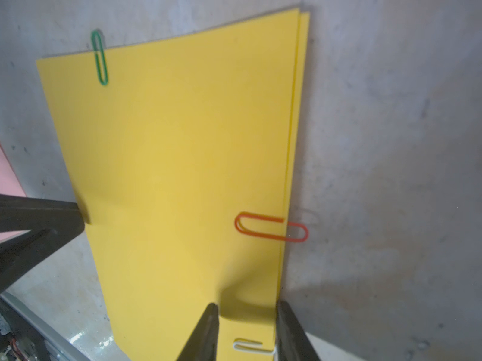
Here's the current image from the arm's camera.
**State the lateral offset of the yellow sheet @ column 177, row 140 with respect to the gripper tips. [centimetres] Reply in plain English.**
Taken left-right from the claw, the yellow sheet is located 3.2 cm left.

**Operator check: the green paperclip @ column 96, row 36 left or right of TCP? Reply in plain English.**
To reach the green paperclip @ column 96, row 36, the hand has to go left.

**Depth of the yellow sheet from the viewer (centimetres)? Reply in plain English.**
The distance from the camera to the yellow sheet is 8.8 cm.

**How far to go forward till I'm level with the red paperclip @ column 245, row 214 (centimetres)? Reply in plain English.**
The forward distance from the fingertips along the gripper's axis to the red paperclip @ column 245, row 214 is 1.0 cm.

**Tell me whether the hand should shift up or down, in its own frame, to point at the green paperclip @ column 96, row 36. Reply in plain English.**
To aim directly at the green paperclip @ column 96, row 36, the end effector must shift, in its own frame, up.

